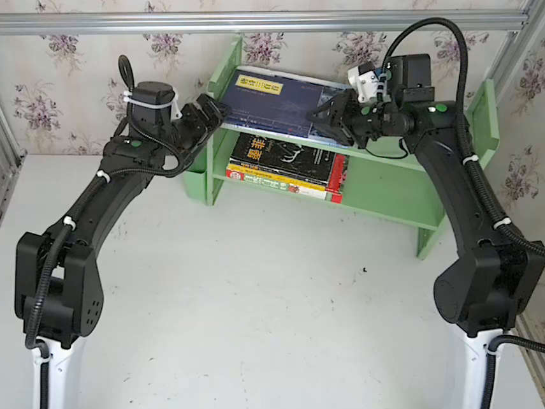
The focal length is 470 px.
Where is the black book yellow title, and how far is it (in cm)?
(268, 154), 99.6 cm
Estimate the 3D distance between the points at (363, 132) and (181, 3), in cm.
50.1
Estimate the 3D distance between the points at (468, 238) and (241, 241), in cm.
56.5
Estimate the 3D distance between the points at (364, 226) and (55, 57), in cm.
83.2
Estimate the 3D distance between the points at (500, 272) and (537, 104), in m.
0.594
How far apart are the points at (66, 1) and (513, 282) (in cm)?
98.3
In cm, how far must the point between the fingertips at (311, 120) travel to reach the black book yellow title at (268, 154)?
14.2
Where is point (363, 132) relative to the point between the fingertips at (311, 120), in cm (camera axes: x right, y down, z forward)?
7.0, 3.7, -9.5
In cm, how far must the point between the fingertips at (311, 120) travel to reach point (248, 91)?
14.6
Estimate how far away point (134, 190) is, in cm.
67.9
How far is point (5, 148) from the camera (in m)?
1.199
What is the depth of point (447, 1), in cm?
99.1
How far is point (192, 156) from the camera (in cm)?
91.7
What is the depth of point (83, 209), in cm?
59.8
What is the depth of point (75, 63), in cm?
110.9
